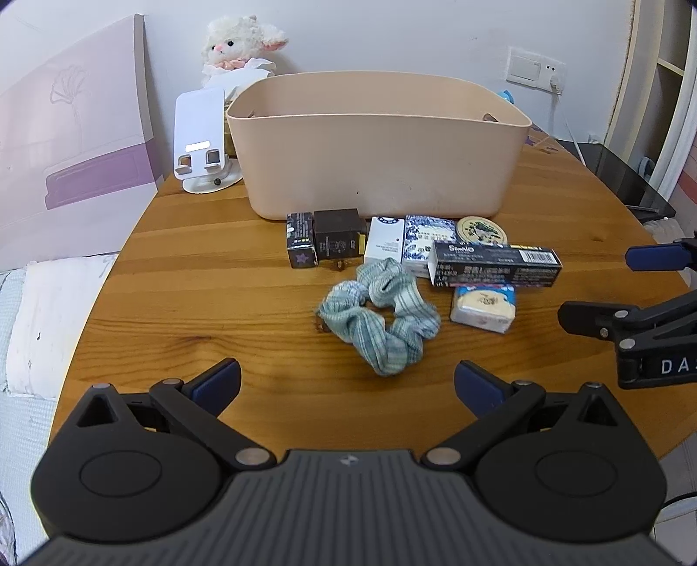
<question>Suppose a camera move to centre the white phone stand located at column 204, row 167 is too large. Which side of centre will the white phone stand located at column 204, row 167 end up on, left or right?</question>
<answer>right</answer>
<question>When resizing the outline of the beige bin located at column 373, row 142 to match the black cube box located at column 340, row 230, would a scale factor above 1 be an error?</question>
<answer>yes</answer>
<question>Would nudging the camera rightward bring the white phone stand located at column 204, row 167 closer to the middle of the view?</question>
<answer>no</answer>
